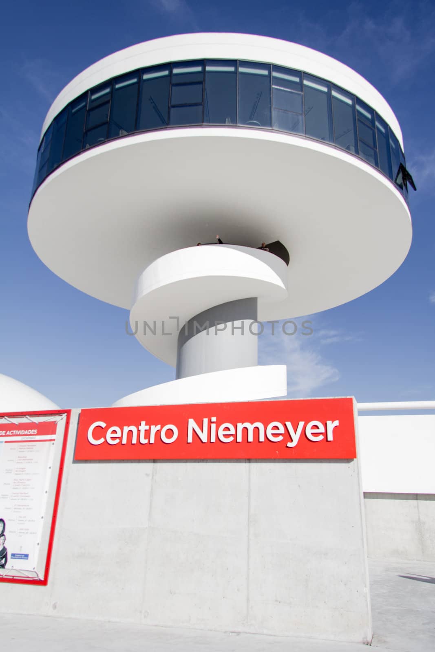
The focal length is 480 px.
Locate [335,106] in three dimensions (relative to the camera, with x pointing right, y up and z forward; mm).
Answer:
(3337, 6209, 13594)

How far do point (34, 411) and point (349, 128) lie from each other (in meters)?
11.1

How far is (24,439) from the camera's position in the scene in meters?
10.0

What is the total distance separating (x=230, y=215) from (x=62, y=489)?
9712 mm

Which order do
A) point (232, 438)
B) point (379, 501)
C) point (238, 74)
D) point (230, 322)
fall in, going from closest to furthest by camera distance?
point (232, 438)
point (238, 74)
point (230, 322)
point (379, 501)

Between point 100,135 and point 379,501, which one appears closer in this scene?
point 100,135

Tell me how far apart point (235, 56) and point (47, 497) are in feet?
38.6

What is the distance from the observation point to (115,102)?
44.4ft

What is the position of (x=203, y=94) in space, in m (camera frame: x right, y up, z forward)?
(-0.37, 6.16, 12.81)

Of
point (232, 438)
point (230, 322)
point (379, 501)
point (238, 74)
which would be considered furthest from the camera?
point (379, 501)

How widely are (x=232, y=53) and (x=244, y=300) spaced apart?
719 centimetres

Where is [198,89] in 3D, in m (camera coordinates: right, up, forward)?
(-0.50, 6.36, 12.92)

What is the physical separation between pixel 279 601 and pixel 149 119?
11.4m

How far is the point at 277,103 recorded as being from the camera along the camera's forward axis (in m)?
12.9

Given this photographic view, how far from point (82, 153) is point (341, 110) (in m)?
7.41

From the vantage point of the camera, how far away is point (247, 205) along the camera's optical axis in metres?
14.9

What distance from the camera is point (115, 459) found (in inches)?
360

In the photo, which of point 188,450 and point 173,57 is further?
point 173,57

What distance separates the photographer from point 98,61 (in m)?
14.2

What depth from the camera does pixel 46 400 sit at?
56.4 ft

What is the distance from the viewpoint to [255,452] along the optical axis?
27.3 ft

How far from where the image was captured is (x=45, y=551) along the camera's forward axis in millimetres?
8969

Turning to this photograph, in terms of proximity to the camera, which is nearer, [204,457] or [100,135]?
[204,457]
